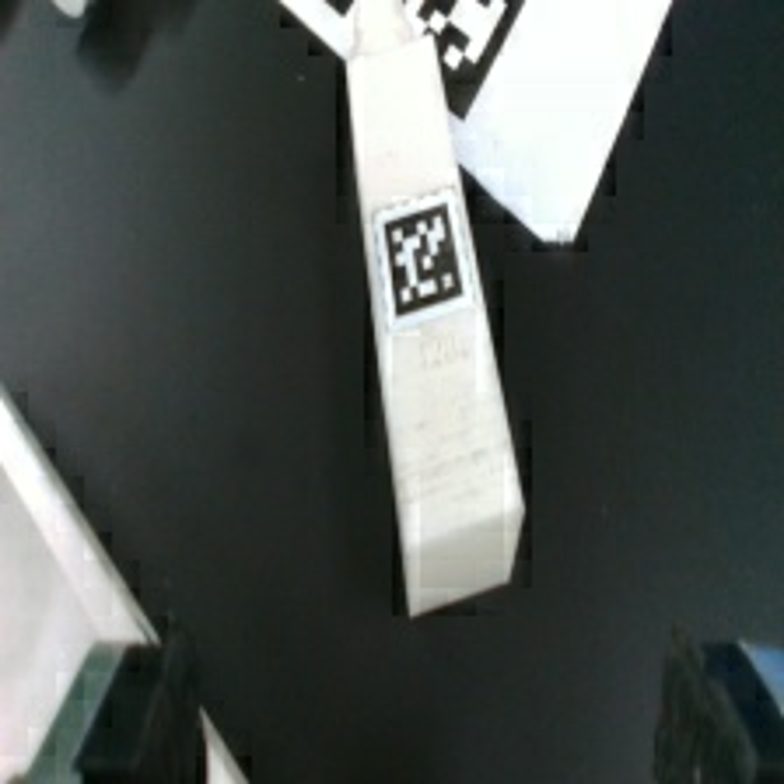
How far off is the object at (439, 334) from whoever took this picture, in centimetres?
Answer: Roughly 15.4 centimeters
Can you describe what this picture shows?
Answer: A long white piece with a black-and-white square marker stuck on it lies on a black surface, with a white printed marker sheet behind it, another white object at the left, and dark gripper fingers at the bottom corners.
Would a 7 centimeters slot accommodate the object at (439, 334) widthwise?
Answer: Yes
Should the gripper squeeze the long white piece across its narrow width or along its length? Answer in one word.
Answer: Width
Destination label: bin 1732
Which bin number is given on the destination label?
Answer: Bin 1732
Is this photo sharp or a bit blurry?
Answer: A bit blurry
